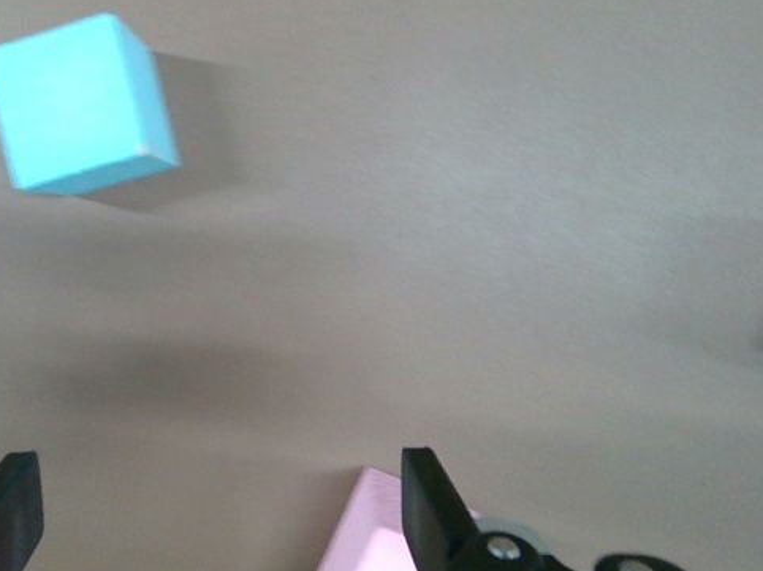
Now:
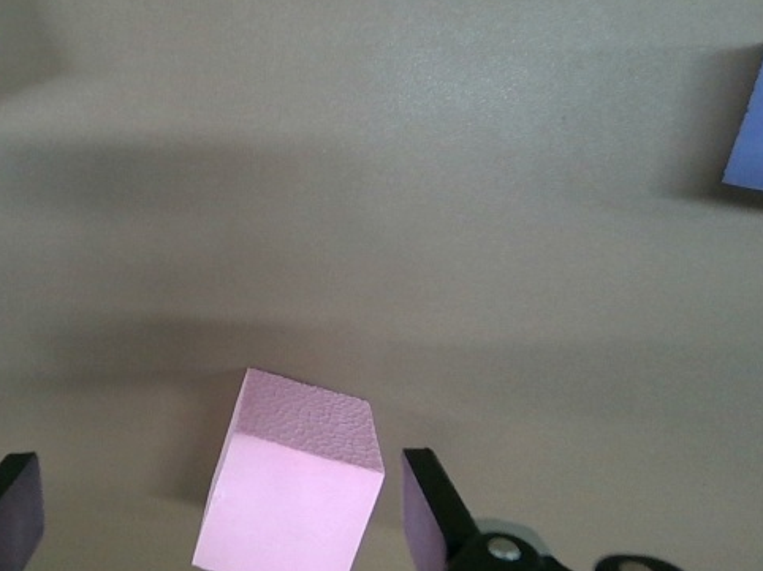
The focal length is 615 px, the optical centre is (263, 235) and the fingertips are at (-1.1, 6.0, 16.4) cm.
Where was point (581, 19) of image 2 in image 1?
[694, 189]
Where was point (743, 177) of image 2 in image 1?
out of view
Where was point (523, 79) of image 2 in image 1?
[639, 234]
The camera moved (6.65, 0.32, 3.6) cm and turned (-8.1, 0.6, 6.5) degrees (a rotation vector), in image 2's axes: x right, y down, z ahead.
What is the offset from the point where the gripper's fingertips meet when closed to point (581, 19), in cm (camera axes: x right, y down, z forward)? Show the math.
Match in image 1: (694, 189)
Lens distortion: small
Without the rotation = (694, 189) rotated by (8.1, -0.6, -6.5) degrees = (683, 51)
Disparity in x = 683 - 581 = 102 px
Pixels from centre = 683 - 263 = 420 px
Depth = (focal length * move right - pixels from centre * move ahead) / disparity = (615 * 6.65 - 420 * 3.6) / 102 = (4089.75 - 1512) / 102 = 2577.75 / 102 = 25.3 cm
Right of the camera ≈ 13.3 cm
Down from the camera ≈ -9.0 cm
Offset = (right, down, depth) - fingertips = (13.3, -9.0, 25.3) - (-1.1, 6.0, 16.4) = (14.4, -15.0, 8.9) cm
Is that point where the fingertips would close? no
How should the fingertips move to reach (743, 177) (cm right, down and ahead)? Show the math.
Match in image 1: out of view, so can't triangulate
Estimated depth ≈ 24.6 cm
Right of the camera ≈ 19.5 cm
Down from the camera ≈ -2.3 cm
Offset = (right, down, depth) - fingertips = (19.5, -2.3, 24.6) - (-1.1, 6.0, 16.4) = (20.6, -8.3, 8.2) cm
Is that point where the fingertips would close? no
